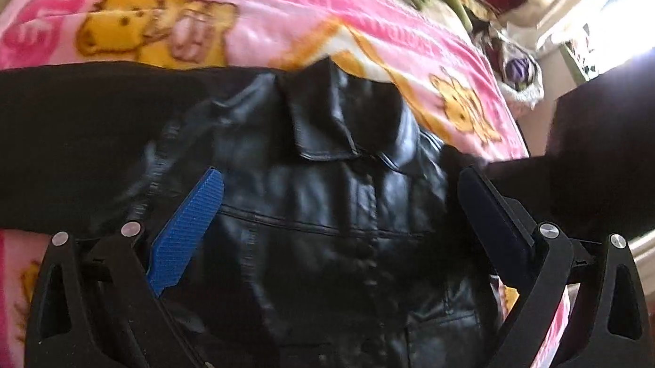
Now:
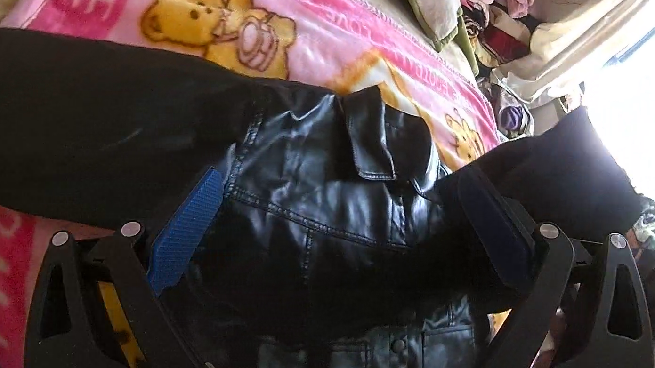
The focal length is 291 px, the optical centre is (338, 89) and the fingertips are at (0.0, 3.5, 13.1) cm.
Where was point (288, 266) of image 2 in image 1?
[225, 264]
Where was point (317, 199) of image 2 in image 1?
[257, 189]
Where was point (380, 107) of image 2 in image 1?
[333, 79]
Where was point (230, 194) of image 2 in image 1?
[155, 192]
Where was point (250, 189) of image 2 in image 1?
[176, 186]
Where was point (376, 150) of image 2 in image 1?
[328, 127]
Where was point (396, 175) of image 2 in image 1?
[357, 151]
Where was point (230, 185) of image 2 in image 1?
[153, 184]
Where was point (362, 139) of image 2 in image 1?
[310, 116]
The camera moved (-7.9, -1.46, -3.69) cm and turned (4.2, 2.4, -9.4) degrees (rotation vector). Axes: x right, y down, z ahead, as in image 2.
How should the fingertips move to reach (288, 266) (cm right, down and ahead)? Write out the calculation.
Match in image 1: (225, 264)
Lens distortion: too large to triangulate
Estimated depth ≈ 21.7 cm
Right of the camera ≈ -4.3 cm
Down from the camera ≈ 15.4 cm
From the fingertips = (right, down, depth) − fingertips = (-4.3, 15.4, 21.7) − (0.0, 3.5, 13.1) = (-4.3, 11.9, 8.6) cm
Is that point where the fingertips would close? no
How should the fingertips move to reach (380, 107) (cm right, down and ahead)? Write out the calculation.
Match in image 1: (333, 79)
Lens distortion: small
With the camera's turn undone = (333, 79) rotated by (-4.2, -2.4, 9.4) degrees = (321, 99)
Shift in x = 321 − 380 = -59 px
Pixels from centre = 321 − 338 = -17 px
Depth = (focal length × move right − pixels from centre × move ahead) / shift = (291 × (-7.9) − (-17) × (-3.69)) / (-59) = (-2298.9 − 62.73) / (-59) = -2361.63 / (-59) = 40.0 cm
Right of the camera = (x − centre x) × depth / focal length = (380 − 338) × 40.0 / 291 = 5.8 cm
Down from the camera = (y − centre y) × depth / focal length = (107 − 89) × 40.0 / 291 = 2.5 cm
From the fingertips = (right, down, depth) − fingertips = (5.8, 2.5, 40.0) − (0.0, 3.5, 13.1) = (5.8, -1.0, 26.9) cm
Is that point where the fingertips would close? no
